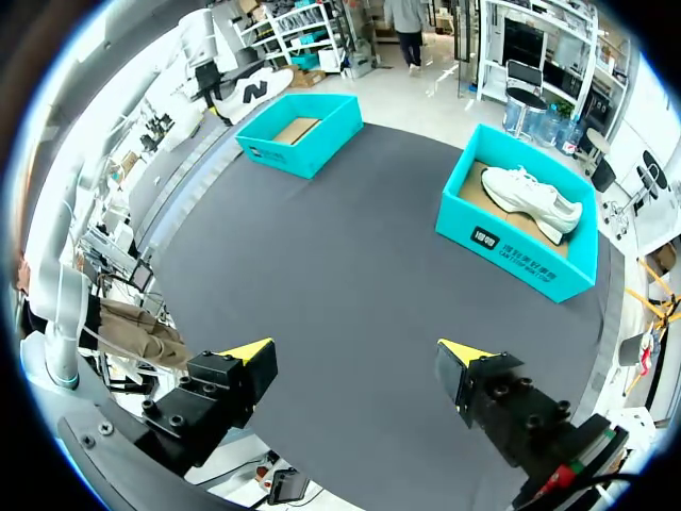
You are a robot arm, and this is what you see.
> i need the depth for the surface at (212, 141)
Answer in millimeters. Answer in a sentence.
The surface at (212, 141) is at a depth of 1027 mm.
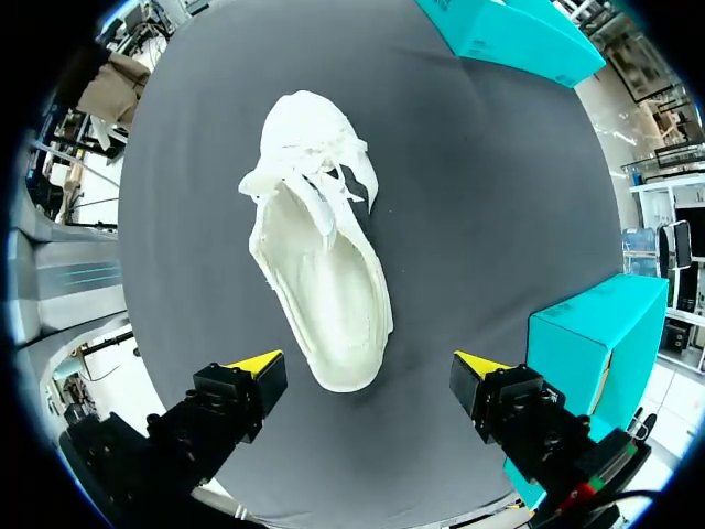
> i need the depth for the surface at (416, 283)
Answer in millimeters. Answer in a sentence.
The surface at (416, 283) is at a depth of 249 mm.
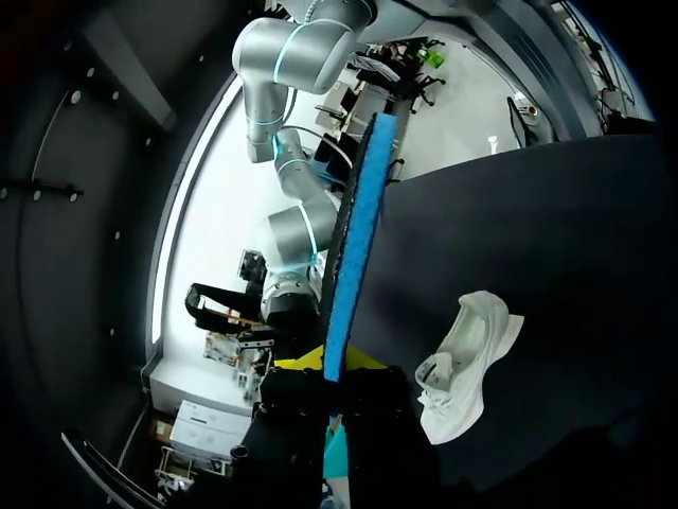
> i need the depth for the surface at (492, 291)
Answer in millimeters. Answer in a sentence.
The surface at (492, 291) is at a depth of 332 mm.
